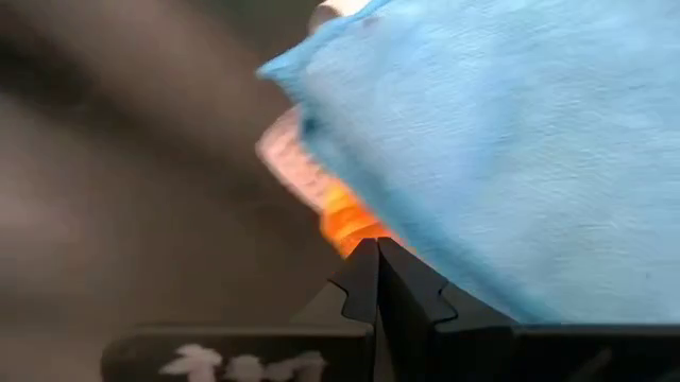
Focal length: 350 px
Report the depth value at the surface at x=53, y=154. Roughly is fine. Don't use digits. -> Two hundred twenty-nine millimetres.
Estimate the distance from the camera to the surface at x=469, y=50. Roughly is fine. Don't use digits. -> One hundred eleven millimetres.
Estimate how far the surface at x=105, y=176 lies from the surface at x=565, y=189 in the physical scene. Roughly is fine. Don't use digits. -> Two hundred thirty-eight millimetres.
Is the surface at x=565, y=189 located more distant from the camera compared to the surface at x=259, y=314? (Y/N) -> N.
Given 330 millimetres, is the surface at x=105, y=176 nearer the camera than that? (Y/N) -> Y.
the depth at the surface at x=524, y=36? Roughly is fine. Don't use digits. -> One hundred ten millimetres.
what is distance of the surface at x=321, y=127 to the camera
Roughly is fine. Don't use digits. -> One hundred twenty millimetres.
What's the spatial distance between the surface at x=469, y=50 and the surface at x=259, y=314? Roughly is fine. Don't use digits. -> One hundred thirty-eight millimetres.
